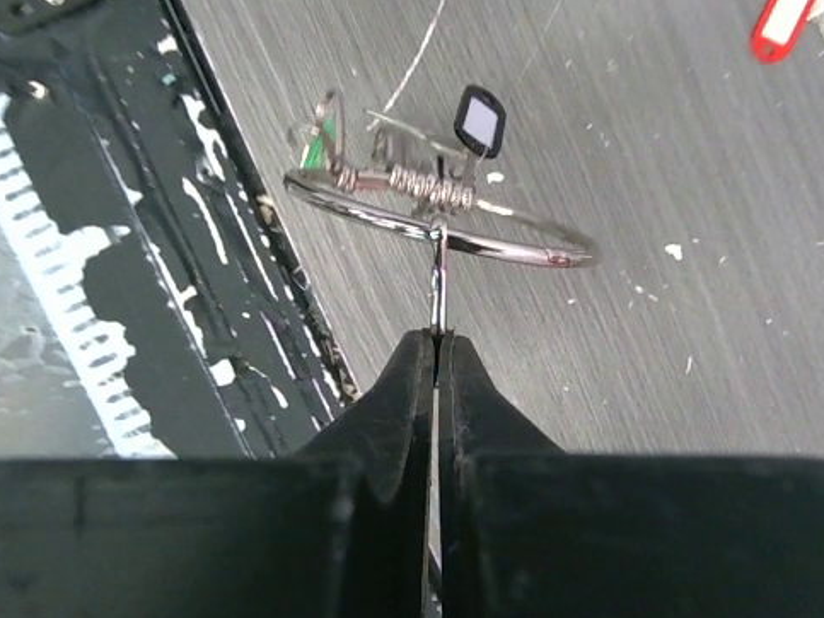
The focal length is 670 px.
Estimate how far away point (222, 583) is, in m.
0.031
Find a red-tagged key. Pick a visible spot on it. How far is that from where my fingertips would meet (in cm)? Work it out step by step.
Where the fingertips would meet: at (436, 344), depth ≈ 14.9 cm
Red-tagged key: at (783, 21), depth ≈ 35.1 cm
Ahead = object depth − fingertip depth = 35.1 − 14.9 = 20.2 cm
Right of the fingertips ≈ 18.1 cm
Down from the fingertips ≈ -14.6 cm
Distance = √(ahead² + right² + down²) = √(20.2² + 18.1² + (-14.6)²) = 30.8 cm
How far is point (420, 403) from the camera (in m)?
0.099
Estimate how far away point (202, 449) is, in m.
0.373
